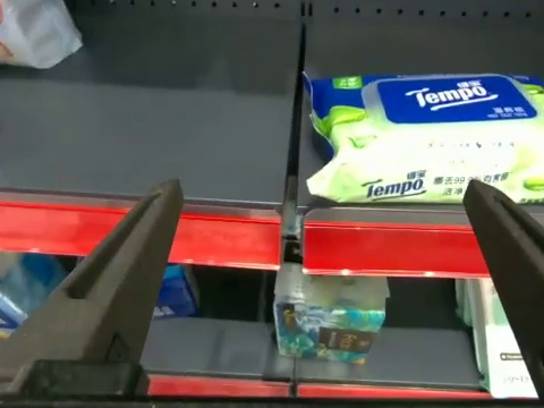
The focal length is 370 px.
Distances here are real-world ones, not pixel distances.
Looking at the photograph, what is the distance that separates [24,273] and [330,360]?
0.467 meters

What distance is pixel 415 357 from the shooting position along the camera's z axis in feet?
1.931

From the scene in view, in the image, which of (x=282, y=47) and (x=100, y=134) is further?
(x=282, y=47)

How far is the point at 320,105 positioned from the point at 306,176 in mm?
54

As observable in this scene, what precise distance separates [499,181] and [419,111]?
0.234 feet

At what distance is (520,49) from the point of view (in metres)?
0.387

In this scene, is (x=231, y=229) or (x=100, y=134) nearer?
(x=231, y=229)

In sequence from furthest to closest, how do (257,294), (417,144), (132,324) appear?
(257,294) > (417,144) > (132,324)

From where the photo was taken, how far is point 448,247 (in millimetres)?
252

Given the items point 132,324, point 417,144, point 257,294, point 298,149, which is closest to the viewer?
point 132,324

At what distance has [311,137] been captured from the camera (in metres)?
0.302

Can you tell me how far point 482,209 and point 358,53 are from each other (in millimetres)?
324

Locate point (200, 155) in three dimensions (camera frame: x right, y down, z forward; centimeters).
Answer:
(-5.5, -3.7, 29.3)

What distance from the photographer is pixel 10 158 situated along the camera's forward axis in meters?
0.298

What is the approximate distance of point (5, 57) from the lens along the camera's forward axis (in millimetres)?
368

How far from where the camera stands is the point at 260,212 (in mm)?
256

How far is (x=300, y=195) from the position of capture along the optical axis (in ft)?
0.846

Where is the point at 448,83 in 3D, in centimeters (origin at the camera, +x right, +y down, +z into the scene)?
(12.9, -8.9, 26.6)

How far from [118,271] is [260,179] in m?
0.192

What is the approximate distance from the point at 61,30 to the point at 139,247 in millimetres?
387

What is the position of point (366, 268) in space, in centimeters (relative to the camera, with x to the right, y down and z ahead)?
(6.8, 4.6, 26.2)

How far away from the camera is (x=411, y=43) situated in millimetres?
402

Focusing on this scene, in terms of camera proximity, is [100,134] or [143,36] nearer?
[100,134]
